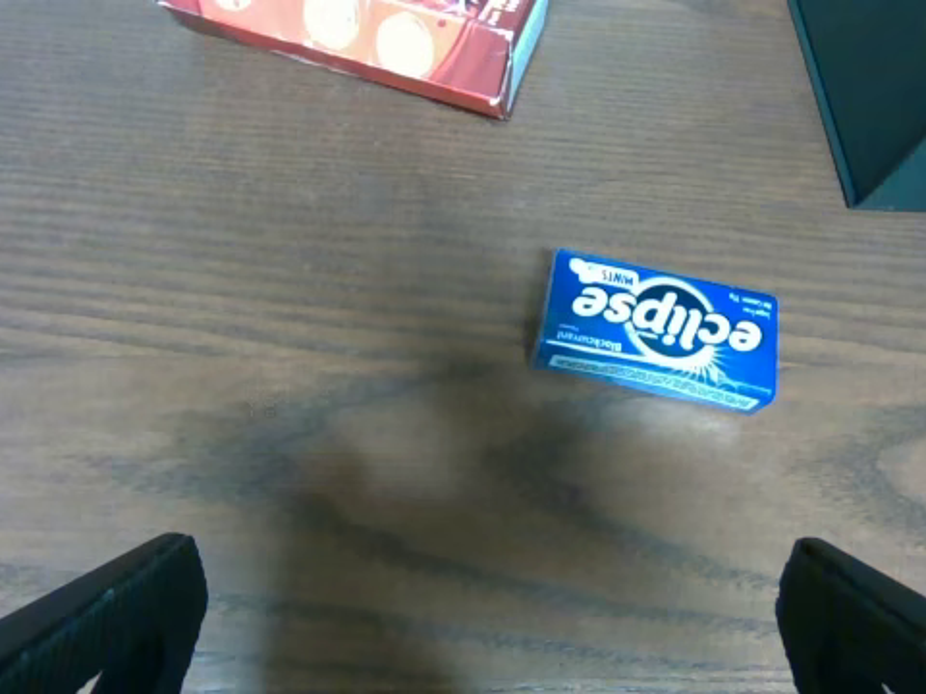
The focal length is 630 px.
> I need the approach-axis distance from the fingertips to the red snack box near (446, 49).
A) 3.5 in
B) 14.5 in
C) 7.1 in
C
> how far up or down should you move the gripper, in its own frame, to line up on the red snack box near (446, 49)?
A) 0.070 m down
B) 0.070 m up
B
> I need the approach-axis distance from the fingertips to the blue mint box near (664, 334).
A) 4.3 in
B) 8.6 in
A
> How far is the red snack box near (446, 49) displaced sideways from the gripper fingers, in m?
0.014 m to the left
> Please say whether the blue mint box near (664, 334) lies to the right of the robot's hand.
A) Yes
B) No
A
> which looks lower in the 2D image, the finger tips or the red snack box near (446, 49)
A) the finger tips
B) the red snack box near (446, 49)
A
